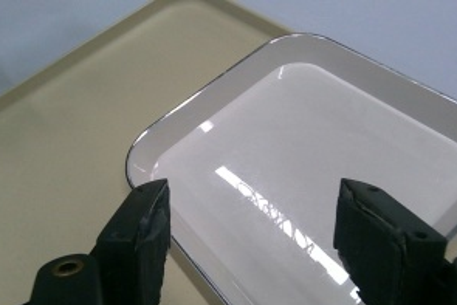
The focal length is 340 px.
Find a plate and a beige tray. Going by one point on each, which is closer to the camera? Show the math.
Plate: pixel (309, 118), depth ≈ 20.6 cm
Beige tray: pixel (17, 181), depth ≈ 22.7 cm
Compare the depths: 20.6 < 22.7
Closer: plate
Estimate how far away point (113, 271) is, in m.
0.068
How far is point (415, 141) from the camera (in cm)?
18.3
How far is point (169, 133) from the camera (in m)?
0.219
